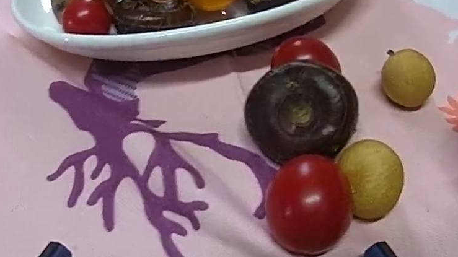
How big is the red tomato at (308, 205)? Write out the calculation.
Physical size: about 3.3 cm
Edge pixels: (308, 155), (308, 256)
Apparent size = 256 - 155 = 101 px
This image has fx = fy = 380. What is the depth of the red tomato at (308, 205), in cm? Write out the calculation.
Distance from the camera = focal length * physical size / apparent size = 380 * 3.3 / 101 = 12.4 cm
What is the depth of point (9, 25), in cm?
25.3
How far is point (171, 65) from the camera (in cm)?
19.8
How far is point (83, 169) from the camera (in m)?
0.161
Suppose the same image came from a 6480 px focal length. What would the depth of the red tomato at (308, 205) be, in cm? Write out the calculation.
Distance from the camera = focal length * physical size / apparent size = 6480 * 3.3 / 101 = 211.7 cm
